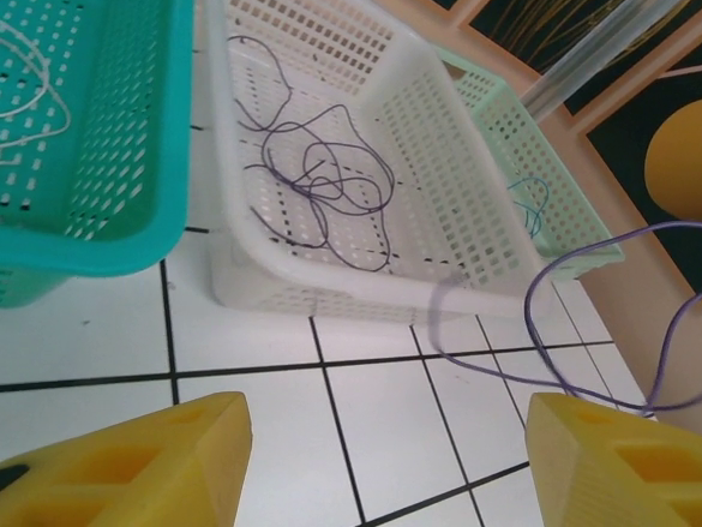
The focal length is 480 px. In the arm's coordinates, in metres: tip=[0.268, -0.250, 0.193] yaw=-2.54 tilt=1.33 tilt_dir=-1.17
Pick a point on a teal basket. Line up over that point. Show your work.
Teal basket: pixel (94, 193)
Going straight down, the gripper lands: below the picture
Error right in the picture ≈ -0.079 m
Error up in the picture ≈ 0.143 m
Picture right, in the arm's axes = (cos(yaw), sin(yaw)) = (cos(-2.54), sin(-2.54)) = (-0.824, -0.566)
Picture up, in the arm's axes = (-sin(yaw), cos(yaw)) = (0.566, -0.824)
Move = error right × picture right + error up × picture up = -0.079 × (-0.824, -0.566) + 0.143 × (0.566, -0.824) = (0.146, -0.073) m
Target = tip + move = (0.268, -0.250) + (0.146, -0.073) = (0.414, -0.323) m
Length of the move = √(0.146² + (-0.073)²) = 0.163 m
Lined up already (within 0.02 m)? 0.163 ≥ 0.02, so no
